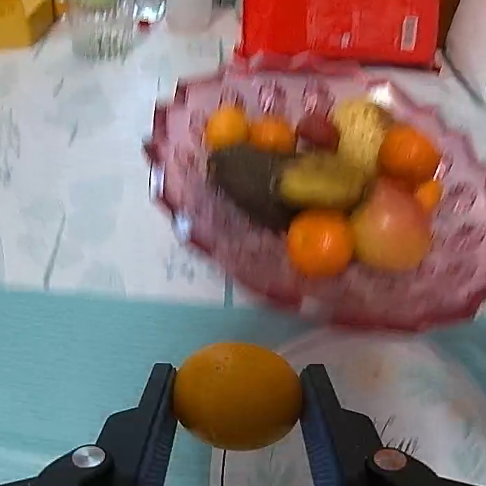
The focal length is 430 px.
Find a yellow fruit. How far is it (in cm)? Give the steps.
Location: (236, 393)
Edge pixels: (173, 396), (302, 396)
Size in the image = 302 - 173 = 129 px
True size ≈ 3.4 cm
Depth = focal length · true size / size in the image = 430 · 3.4 / 129 = 11.3 cm
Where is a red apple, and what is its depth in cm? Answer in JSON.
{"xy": [388, 225], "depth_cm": 27.2}
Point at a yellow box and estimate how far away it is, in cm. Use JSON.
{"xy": [7, 19], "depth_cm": 42.9}
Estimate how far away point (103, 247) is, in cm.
30.3
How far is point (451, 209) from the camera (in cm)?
31.8
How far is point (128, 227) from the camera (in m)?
0.32
